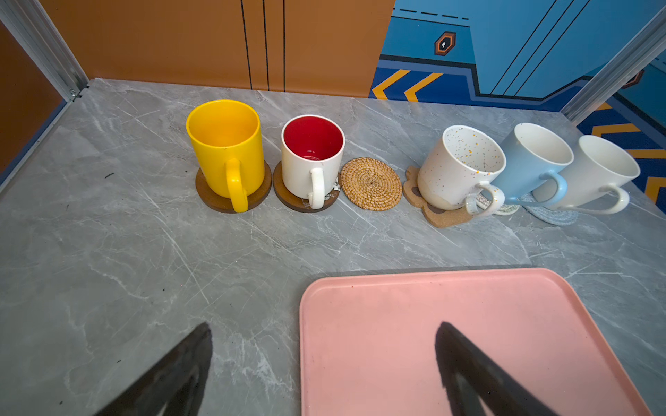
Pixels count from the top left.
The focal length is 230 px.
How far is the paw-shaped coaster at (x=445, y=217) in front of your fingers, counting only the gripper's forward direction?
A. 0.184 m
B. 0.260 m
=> B
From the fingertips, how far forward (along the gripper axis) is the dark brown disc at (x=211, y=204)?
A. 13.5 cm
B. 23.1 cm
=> B
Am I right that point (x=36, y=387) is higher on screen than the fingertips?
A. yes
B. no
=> B
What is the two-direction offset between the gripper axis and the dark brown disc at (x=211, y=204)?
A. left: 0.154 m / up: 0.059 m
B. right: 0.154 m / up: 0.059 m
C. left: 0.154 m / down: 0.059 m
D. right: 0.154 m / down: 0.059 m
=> C
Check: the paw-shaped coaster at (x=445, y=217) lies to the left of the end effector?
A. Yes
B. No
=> B
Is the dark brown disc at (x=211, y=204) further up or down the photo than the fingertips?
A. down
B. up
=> B
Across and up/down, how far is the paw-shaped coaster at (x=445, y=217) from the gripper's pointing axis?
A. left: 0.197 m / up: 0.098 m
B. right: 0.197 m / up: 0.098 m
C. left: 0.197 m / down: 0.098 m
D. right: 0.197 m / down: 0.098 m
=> D
